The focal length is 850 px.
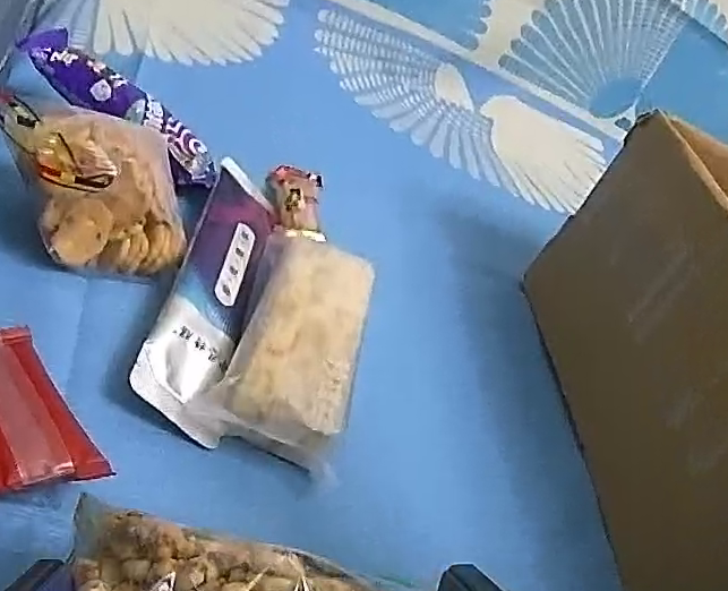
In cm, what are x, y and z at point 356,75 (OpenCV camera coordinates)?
(-0.4, -16.1, 60.3)

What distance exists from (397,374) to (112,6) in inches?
13.03

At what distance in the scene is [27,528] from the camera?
0.731ft

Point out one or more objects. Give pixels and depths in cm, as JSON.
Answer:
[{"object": "cardboard box", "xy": [682, 345], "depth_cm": 35.0}, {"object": "blue sofa cover", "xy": [433, 300], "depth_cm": 42.7}, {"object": "biscuit bag", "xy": [104, 198], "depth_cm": 30.7}, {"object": "pale cracker pack", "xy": [297, 345], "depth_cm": 30.5}, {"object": "purple wrapper", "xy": [104, 85], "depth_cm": 37.6}]

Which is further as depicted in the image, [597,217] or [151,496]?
[597,217]

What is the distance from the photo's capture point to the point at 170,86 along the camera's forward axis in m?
0.47

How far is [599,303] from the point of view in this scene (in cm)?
41.4

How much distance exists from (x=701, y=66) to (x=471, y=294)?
1.404ft

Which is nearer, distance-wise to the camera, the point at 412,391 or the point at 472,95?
the point at 412,391

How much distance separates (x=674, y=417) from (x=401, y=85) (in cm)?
36.4

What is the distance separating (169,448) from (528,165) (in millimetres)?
435

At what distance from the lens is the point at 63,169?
0.28 metres

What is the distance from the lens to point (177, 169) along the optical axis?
38.4cm

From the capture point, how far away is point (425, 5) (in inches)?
24.93

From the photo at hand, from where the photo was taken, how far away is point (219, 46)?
1.806 ft

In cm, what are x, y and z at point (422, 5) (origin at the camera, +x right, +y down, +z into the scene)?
(5.0, -22.8, 63.4)

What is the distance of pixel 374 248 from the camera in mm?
439

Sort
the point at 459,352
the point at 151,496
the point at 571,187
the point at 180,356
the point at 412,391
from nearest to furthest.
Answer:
the point at 151,496
the point at 180,356
the point at 412,391
the point at 459,352
the point at 571,187
